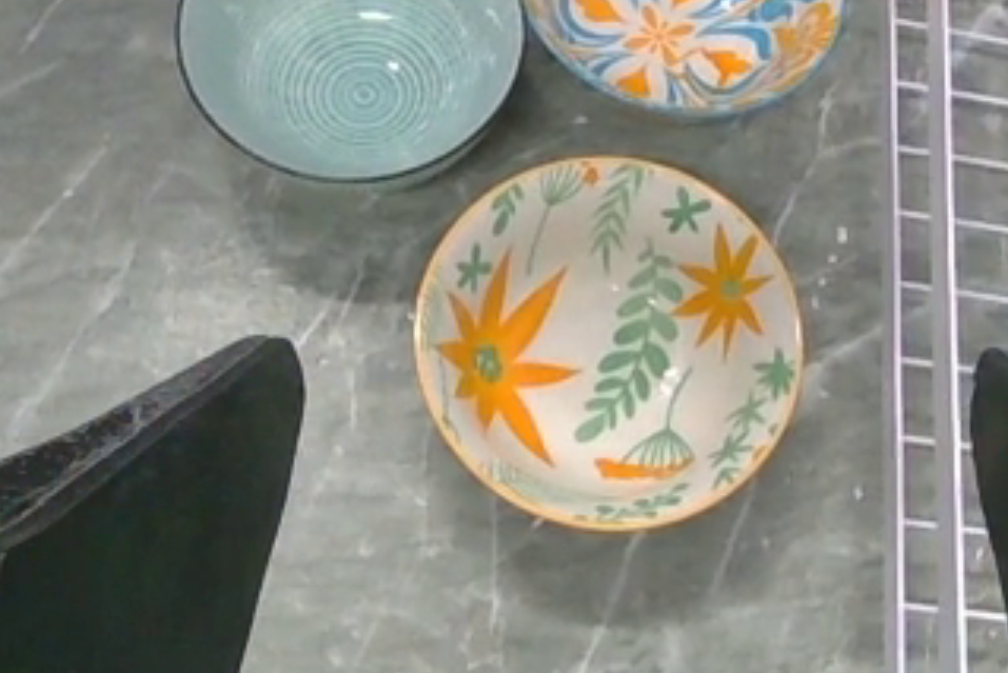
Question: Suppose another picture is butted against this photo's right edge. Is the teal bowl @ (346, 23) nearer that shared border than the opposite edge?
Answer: no

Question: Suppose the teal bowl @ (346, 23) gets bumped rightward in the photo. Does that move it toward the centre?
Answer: yes

